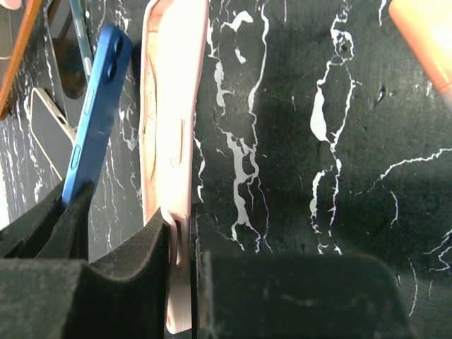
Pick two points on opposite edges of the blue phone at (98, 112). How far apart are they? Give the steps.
Real size ≈ 12.6 cm
Edges: (81, 188), (119, 29)
Size in the image = sqrt((119 - 81)^2 + (188 - 29)^2) = 163 px
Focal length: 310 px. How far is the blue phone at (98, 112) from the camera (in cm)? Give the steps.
Distance = focal length * real size / size in the image = 310 * 12.6 / 163 = 24.0 cm
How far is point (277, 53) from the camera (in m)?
0.170
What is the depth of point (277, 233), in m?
0.189
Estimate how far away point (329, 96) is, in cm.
15.4
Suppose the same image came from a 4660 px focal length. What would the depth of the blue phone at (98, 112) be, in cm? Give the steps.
Distance = focal length * real size / size in the image = 4660 * 12.6 / 163 = 360.2 cm
